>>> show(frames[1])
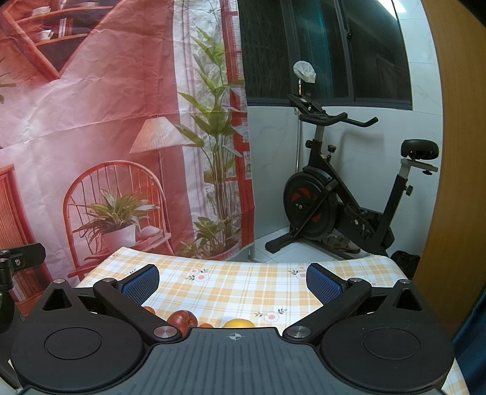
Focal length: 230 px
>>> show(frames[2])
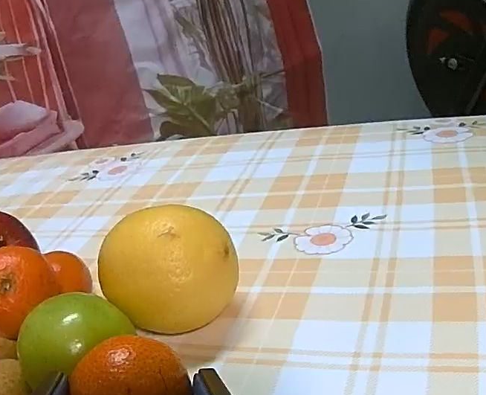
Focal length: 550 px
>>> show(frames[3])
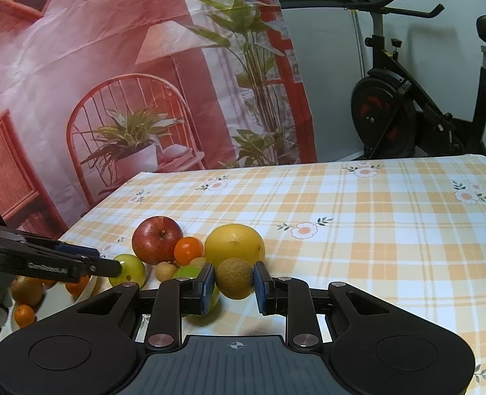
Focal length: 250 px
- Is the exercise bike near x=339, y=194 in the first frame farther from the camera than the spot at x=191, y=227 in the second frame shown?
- Yes
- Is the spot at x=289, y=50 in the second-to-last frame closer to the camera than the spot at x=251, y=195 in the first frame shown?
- Yes
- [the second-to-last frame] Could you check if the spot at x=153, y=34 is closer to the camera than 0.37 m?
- No
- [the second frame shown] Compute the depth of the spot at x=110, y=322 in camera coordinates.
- 0.19 m
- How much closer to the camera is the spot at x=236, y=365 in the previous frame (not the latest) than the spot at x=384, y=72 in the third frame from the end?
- 0.82 m
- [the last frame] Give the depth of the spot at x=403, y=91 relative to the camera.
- 0.86 m
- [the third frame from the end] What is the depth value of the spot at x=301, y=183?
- 1.45 m
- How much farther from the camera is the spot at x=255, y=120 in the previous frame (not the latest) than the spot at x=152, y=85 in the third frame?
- 0.34 m
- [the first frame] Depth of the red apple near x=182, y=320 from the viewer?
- 0.37 m
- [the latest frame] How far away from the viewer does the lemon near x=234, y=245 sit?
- 0.22 m
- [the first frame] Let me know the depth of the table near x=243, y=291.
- 0.52 m
